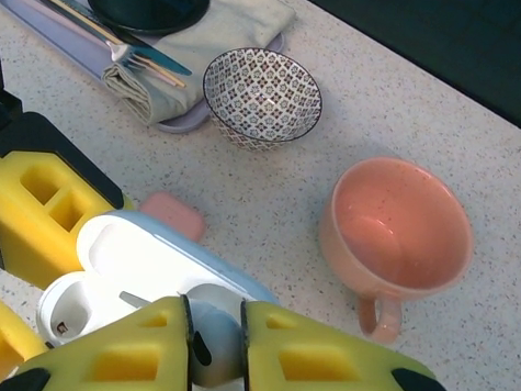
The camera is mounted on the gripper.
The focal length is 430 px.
For moving the patterned bowl at (262, 97) to the white earbud, state the direction in the image: up or down. down
Is the 50 millimetres opening of the gripper wide enough for the patterned bowl at (262, 97)? Return a boolean. false
Moving the pink cup toward the patterned bowl at (262, 97): up or down, as seen in the picture? up
Left or right: which way does the white earbud travel to reach the pink cup in this shot? right
To get the white earbud over to the patterned bowl at (262, 97), would it have to move closer to the camera or farther from the camera? farther
